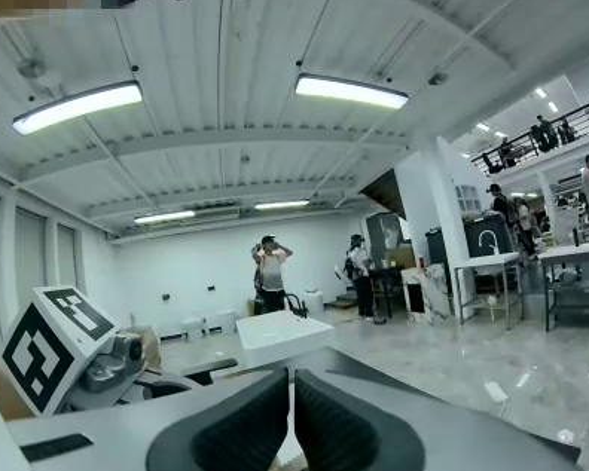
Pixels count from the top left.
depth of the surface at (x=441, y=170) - 309 centimetres.
